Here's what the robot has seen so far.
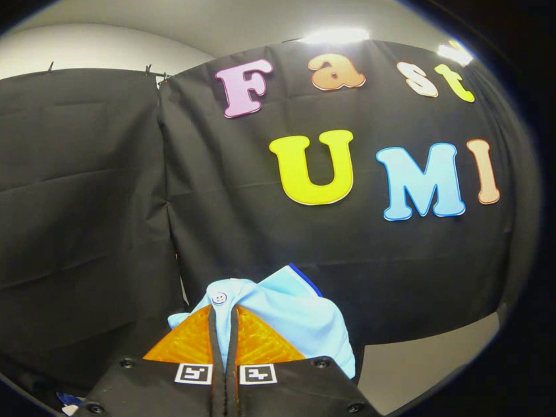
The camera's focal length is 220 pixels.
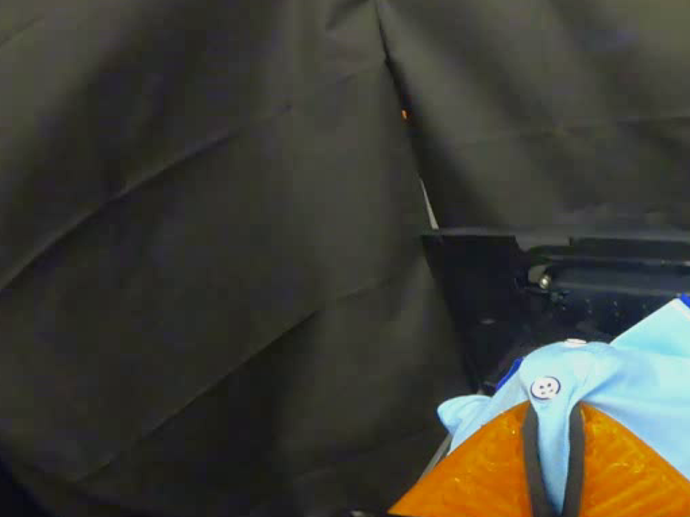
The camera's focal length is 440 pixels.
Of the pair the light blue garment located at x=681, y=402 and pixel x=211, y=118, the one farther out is pixel x=211, y=118.
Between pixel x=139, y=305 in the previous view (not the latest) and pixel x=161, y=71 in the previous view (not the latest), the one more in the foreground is pixel x=139, y=305 in the previous view (not the latest).
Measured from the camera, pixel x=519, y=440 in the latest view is 11 cm away.
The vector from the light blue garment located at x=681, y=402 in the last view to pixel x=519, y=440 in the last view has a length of 6 cm.
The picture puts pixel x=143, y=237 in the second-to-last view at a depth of 73 cm.
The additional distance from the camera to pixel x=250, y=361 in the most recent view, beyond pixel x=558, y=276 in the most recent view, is 49 cm.
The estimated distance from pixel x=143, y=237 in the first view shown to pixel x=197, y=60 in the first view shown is 176 cm.
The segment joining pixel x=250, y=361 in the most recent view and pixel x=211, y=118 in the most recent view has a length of 45 cm.
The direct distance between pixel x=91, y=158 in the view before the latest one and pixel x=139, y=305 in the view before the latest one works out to 72 cm.
